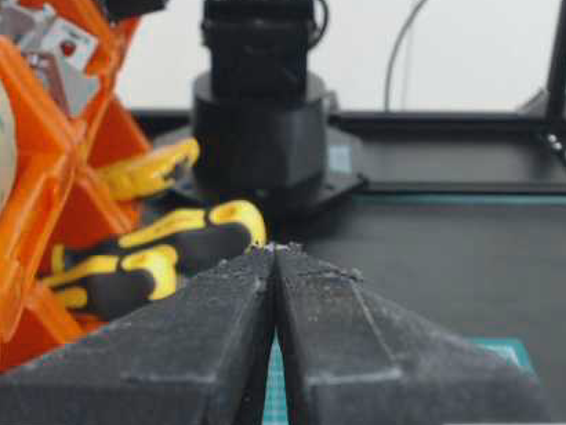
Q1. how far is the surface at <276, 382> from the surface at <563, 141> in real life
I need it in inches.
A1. 22.3 inches.

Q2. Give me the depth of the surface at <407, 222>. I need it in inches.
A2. 29.9 inches.

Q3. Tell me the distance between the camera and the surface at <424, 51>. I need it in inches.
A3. 66.4 inches.

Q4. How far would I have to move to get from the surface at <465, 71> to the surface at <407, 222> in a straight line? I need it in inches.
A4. 40.3 inches.

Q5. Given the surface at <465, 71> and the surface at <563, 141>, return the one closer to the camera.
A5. The surface at <563, 141>.

